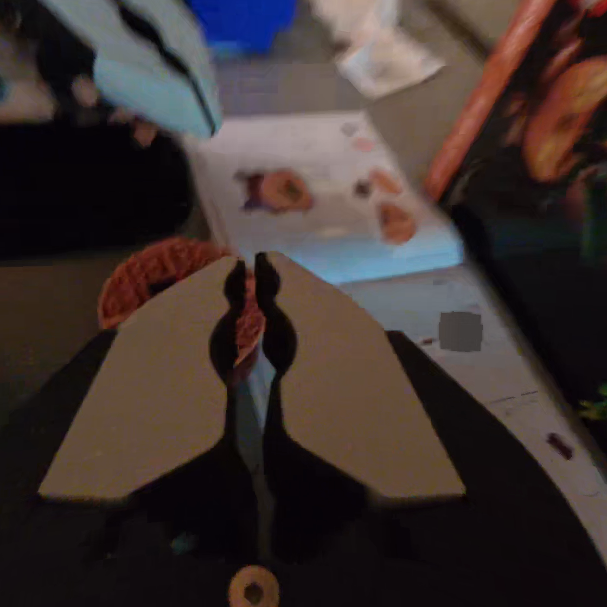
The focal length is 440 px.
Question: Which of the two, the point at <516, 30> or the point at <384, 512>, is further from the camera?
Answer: the point at <516, 30>

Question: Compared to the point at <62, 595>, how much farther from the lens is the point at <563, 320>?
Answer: 23.3 cm

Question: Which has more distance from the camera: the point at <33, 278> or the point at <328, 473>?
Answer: the point at <33, 278>

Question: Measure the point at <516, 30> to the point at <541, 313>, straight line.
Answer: 17.5 cm

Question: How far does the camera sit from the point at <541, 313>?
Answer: 29.5 cm

